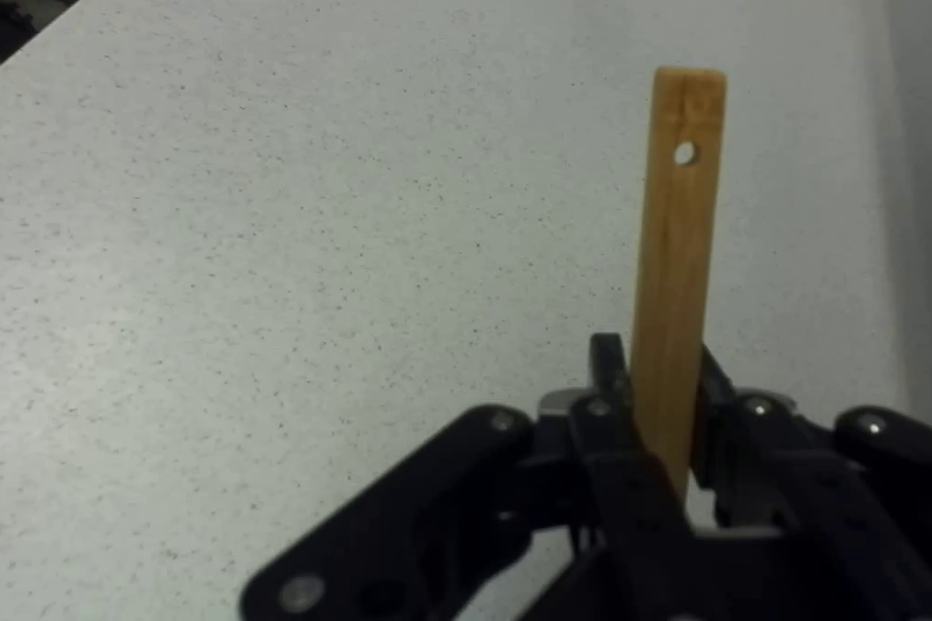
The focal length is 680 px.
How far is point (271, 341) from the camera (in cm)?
30.7
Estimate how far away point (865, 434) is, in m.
0.116
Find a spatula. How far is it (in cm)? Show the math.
Pixel: (678, 233)
Opposite edges: (636, 279), (707, 285)
Span in the image = sqrt((707 - 636)^2 + (285 - 279)^2) = 71 px
Physical span: about 1.4 cm
Depth = focal length * physical span / span in the image = 680 * 1.4 / 71 = 13.4 cm
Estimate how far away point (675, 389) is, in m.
0.137
